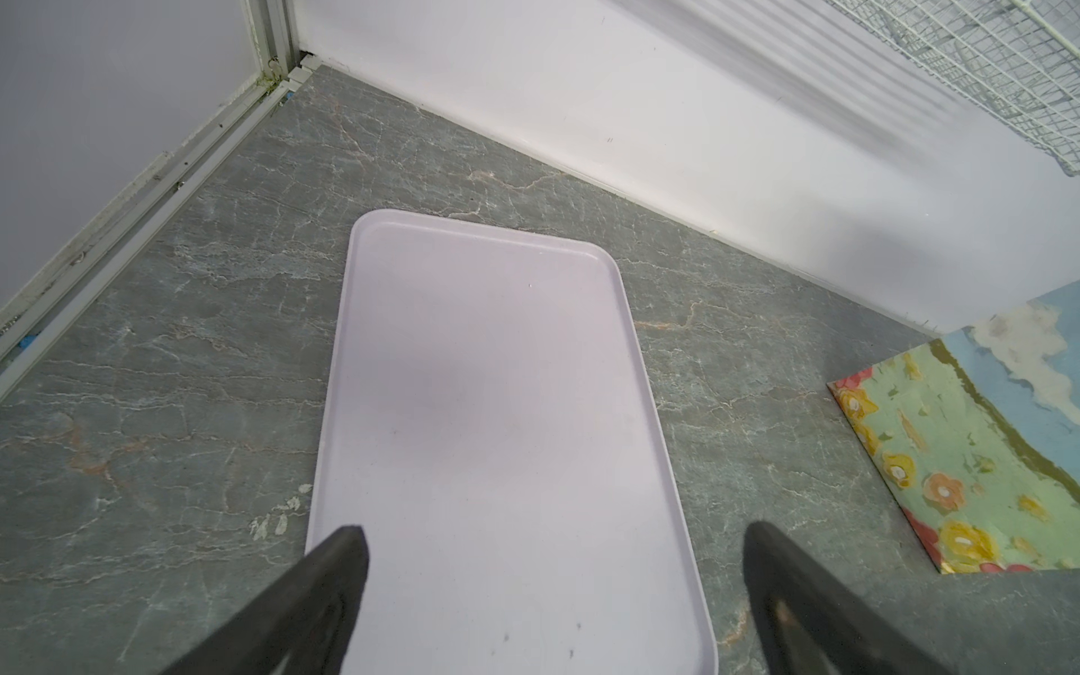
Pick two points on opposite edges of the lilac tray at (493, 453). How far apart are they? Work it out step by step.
True size ≈ 27.4 cm
Edges: (320, 442), (664, 442)
Size in the image = 664 − 320 = 344 px
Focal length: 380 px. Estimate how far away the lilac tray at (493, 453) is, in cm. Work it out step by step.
Distance = focal length × true size ÷ size in the image = 380 × 27.4 ÷ 344 = 30.3 cm
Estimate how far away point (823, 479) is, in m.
0.409
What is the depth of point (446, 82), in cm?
46.1
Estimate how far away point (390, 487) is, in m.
0.256
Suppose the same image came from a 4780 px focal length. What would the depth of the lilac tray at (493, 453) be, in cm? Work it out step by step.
Distance = focal length × true size ÷ size in the image = 4780 × 27.4 ÷ 344 = 380.7 cm
